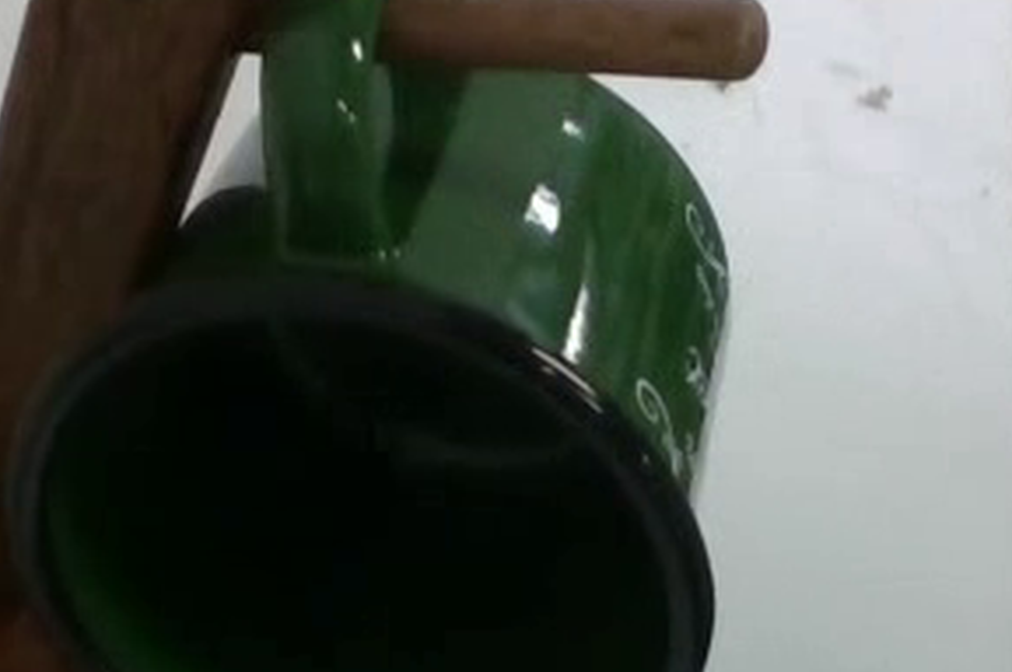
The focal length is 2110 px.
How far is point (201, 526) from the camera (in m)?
0.33
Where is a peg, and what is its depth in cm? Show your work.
Location: (572, 29)
Edge pixels: (390, 17), (768, 41)
Span in pixels = √((768 - 390)² + (41 - 17)²) = 379 px
Actual span ≈ 4.5 cm
Depth = focal length × actual span / span in pixels = 2110 × 4.5 / 379 = 25.1 cm
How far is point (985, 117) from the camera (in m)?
0.57
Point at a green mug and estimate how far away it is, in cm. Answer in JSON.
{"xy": [400, 568], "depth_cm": 34.1}
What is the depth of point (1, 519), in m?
0.33
